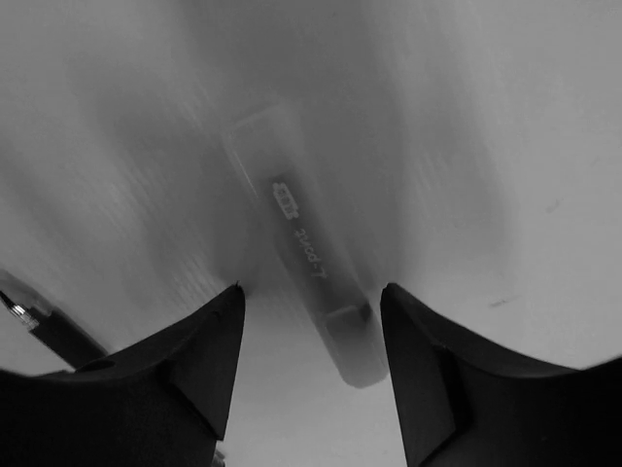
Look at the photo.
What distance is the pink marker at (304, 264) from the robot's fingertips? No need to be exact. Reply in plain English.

The separation between the fingertips and the pink marker at (304, 264) measures 2 centimeters.

